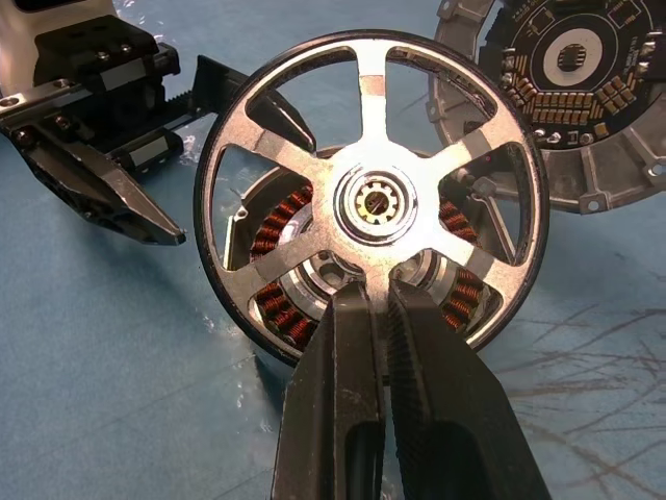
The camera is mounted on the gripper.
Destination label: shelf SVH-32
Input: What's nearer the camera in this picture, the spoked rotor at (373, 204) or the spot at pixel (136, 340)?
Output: The spoked rotor at (373, 204) is nearer.
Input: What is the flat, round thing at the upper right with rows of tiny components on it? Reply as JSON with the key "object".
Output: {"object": "circuit board"}
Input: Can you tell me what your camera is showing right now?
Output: Dark gripper jaws are holding a spoked metal wheel above a motor part with copper coils, with another gripper to the left and a round circuit board at the upper right.
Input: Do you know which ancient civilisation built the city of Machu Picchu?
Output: The Inca
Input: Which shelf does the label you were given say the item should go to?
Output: The label says it should go to shelf SVH-32.
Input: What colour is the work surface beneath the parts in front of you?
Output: Blue
